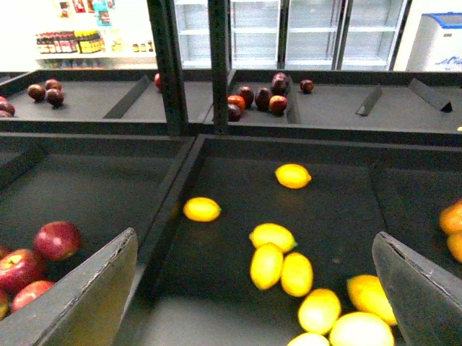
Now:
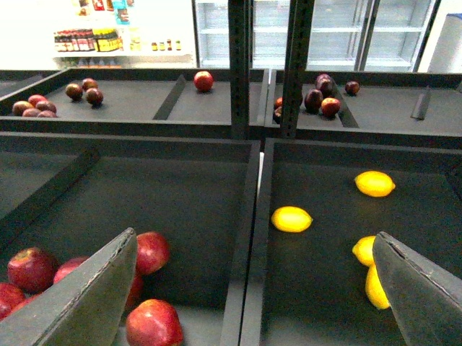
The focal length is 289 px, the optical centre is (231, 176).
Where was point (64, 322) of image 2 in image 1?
on the gripper
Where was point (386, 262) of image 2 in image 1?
on the gripper
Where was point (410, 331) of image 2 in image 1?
on the gripper
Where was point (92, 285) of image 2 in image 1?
on the gripper
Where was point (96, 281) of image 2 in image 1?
on the gripper
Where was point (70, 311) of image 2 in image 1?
on the gripper
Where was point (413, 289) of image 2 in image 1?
on the gripper
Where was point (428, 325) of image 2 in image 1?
on the gripper
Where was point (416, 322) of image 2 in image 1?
on the gripper
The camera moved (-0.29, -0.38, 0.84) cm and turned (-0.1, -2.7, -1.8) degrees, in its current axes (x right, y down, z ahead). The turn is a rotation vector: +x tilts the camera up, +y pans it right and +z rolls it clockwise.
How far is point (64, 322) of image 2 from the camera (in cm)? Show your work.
In image 1: it moves with the camera, so can't triangulate
Depth by eye ≈ 6.3 cm
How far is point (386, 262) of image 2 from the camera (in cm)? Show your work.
In image 1: it moves with the camera, so can't triangulate
Depth by eye ≈ 9.3 cm
